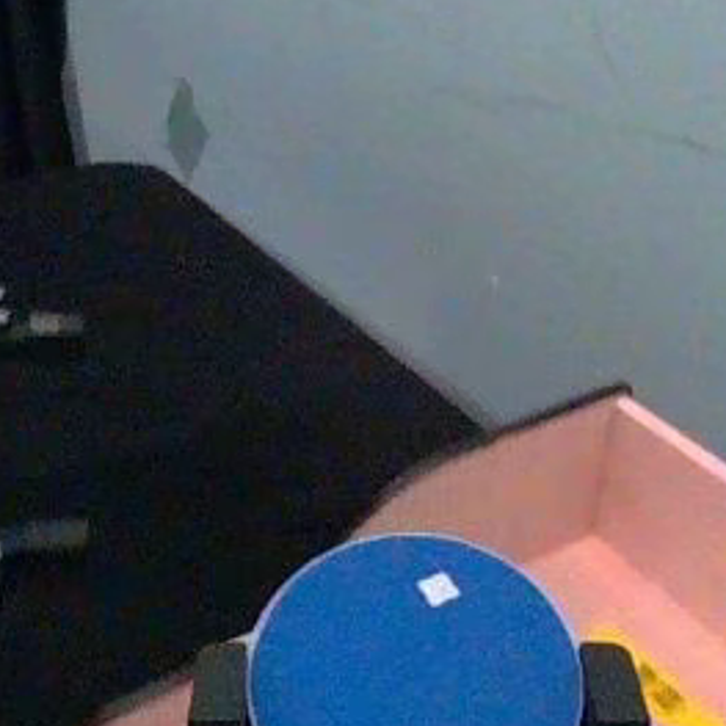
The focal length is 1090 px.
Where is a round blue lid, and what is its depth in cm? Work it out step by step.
Position in the image: (415, 694)
Edge pixels: (249, 687), (578, 687)
Span in the image = 578 - 249 = 329 px
Actual span ~ 4.5 cm
Distance = focal length * actual span / span in the image = 1090 * 4.5 / 329 = 14.9 cm
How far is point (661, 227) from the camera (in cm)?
42.1
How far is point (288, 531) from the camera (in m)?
0.487
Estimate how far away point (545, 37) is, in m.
0.445
